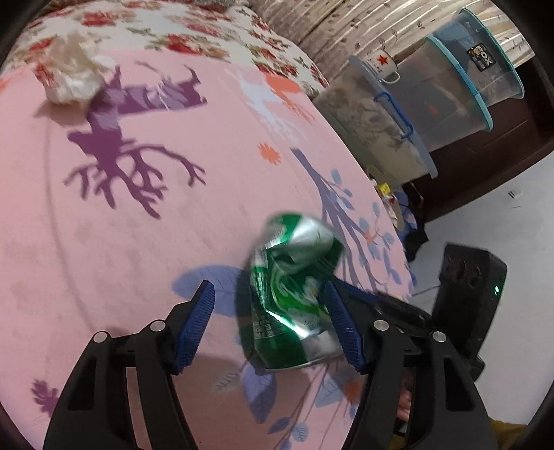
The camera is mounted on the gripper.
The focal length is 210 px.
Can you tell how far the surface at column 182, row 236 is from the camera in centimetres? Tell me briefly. About 13.4 cm.
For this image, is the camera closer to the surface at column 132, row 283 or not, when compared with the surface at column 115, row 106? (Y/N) Y
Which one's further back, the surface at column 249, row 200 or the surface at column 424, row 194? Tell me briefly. The surface at column 424, row 194 sits farther back.
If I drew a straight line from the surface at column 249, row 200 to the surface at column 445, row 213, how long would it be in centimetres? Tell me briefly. I'd say 151.5 cm.
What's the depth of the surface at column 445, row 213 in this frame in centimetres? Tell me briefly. 109.2 cm or so.
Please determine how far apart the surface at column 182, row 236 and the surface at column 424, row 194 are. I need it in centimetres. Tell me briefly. Just about 159.2 cm.
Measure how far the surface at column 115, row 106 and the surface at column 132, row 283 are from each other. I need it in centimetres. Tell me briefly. My estimate is 16.4 cm.
